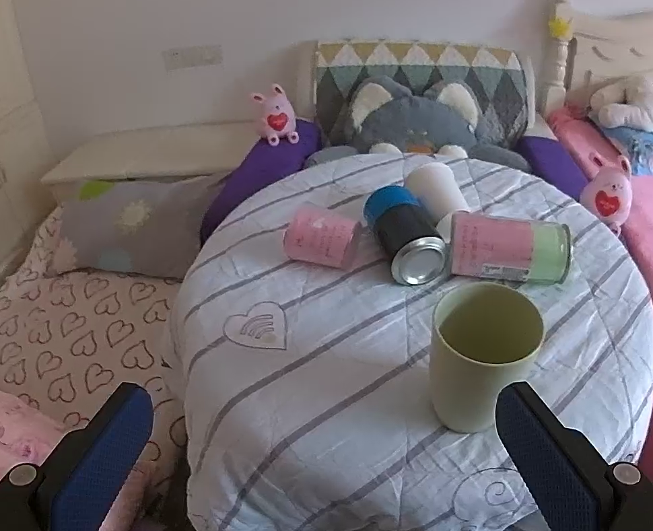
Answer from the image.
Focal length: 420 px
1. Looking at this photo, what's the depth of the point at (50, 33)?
Roughly 53.3 inches from the viewpoint.
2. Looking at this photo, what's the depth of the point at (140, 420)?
Roughly 3.9 inches from the viewpoint.
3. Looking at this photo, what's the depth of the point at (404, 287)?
Roughly 17.1 inches from the viewpoint.
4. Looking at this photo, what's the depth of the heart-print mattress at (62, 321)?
Roughly 39.8 inches from the viewpoint.
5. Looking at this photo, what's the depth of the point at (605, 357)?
Roughly 12.9 inches from the viewpoint.
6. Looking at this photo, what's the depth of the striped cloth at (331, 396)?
Roughly 13.1 inches from the viewpoint.
